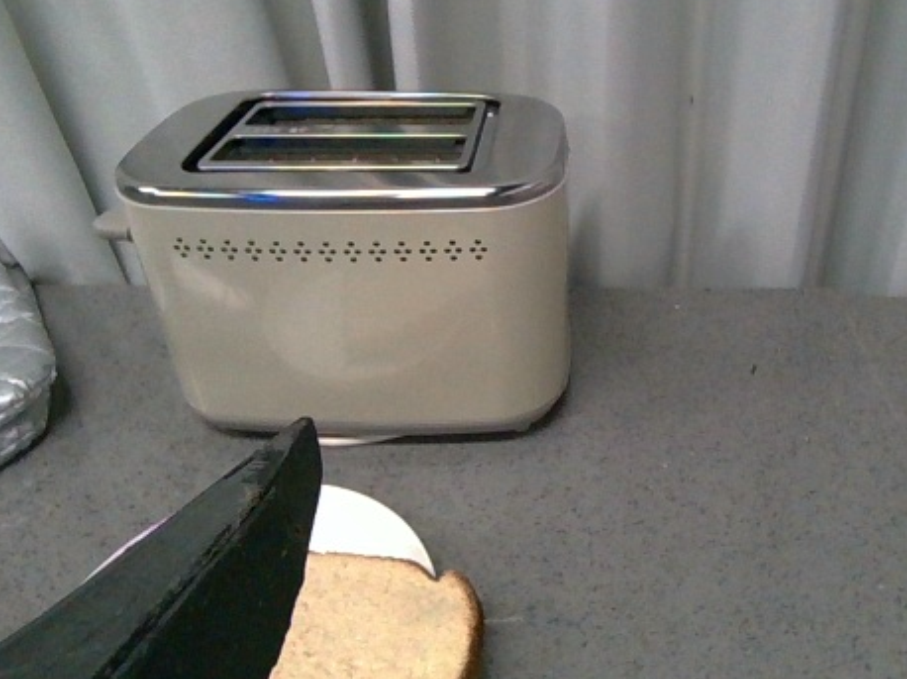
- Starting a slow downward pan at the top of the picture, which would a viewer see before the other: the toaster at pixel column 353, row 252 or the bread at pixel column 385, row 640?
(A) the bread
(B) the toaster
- B
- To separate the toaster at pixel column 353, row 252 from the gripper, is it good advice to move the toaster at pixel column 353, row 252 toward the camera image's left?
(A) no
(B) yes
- B
